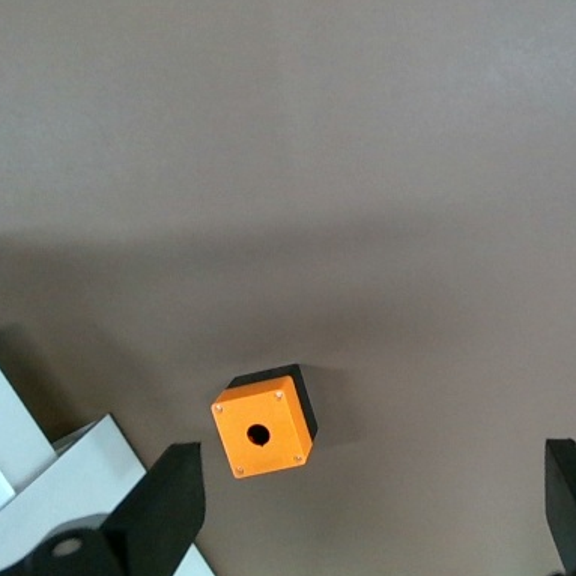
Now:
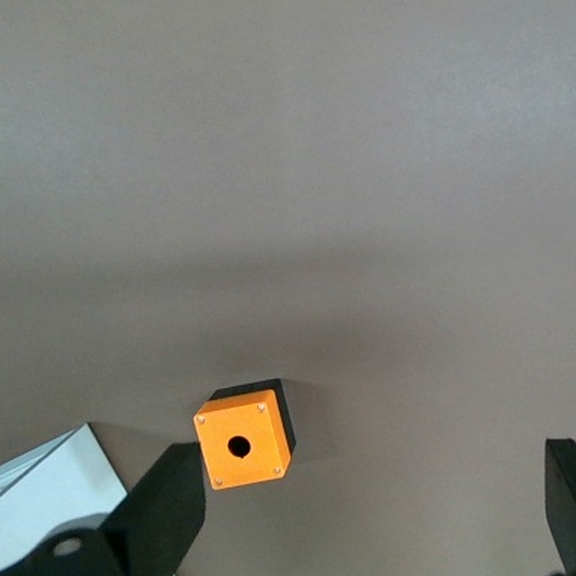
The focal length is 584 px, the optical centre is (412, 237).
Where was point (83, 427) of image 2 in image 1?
[105, 418]
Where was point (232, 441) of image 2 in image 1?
[251, 429]
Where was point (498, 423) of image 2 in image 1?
[525, 403]
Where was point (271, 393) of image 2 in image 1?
[289, 379]
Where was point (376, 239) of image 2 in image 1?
[390, 217]
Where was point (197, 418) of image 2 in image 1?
[215, 407]
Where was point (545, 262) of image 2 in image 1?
[569, 234]
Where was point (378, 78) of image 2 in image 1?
[384, 47]
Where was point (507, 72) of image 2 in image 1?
[522, 33]
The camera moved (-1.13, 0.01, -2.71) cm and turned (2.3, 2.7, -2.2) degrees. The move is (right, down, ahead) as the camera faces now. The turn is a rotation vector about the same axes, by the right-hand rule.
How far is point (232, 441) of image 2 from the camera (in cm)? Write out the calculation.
In image 1: (251, 429)
Lens distortion: small
Without the rotation = (251, 429) rotated by (-2.3, -2.7, 2.2) degrees = (210, 451)
Parallax in x = 210 - 232 = -22 px
Pixels from centre = 210 - 412 = -202 px
Depth = (focal length * move right - pixels from centre * move ahead) / parallax = (584 * (-1.13) - (-202) * (-2.71)) / (-22) = (-659.92 - 547.42) / (-22) = -1207.34 / (-22) = 54.9 cm
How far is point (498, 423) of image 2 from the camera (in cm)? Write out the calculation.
In image 1: (525, 403)
Lens distortion: small
Without the rotation = (525, 403) rotated by (-2.3, -2.7, 2.2) degrees = (491, 431)
Parallax in y = 431 - 423 = 8 px, too small to triangulate
Estimated depth ≈ 61.8 cm
